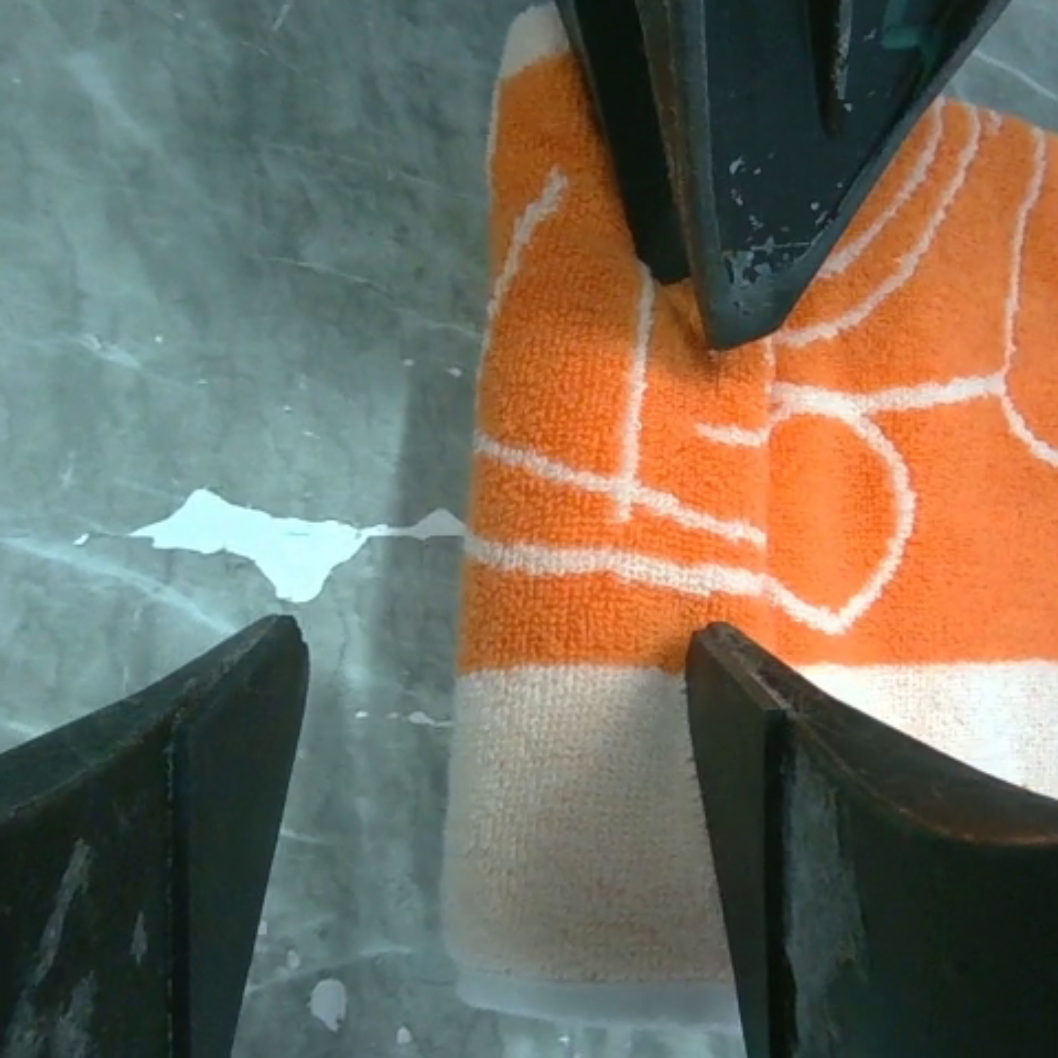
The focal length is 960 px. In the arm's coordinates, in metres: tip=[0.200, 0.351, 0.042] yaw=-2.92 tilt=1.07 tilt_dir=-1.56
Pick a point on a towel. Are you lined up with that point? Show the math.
Towel: pixel (1048, 494)
Going straight down, the gripper lands at: (483, 645)
Error right in the picture ≈ 0.136 m
Error up in the picture ≈ 0.036 m
Picture right, in the arm's axes = (cos(yaw), sin(yaw)) = (cos(-2.92), sin(-2.92)) = (-0.976, -0.220)
Picture up, in the arm's axes = (-sin(yaw), cos(yaw)) = (0.220, -0.976)
Move = error right × picture right + error up × picture up = 0.136 × (-0.976, -0.220) + 0.036 × (0.220, -0.976) = (-0.125, -0.065) m
Target = tip + move = (0.200, 0.351) + (-0.125, -0.065) = (0.075, 0.286) m
Distance to move = √((-0.125)² + (-0.065)²) = 0.141 m
Lined up (within 0.02 m)? 0.141 ≥ 0.02, so no
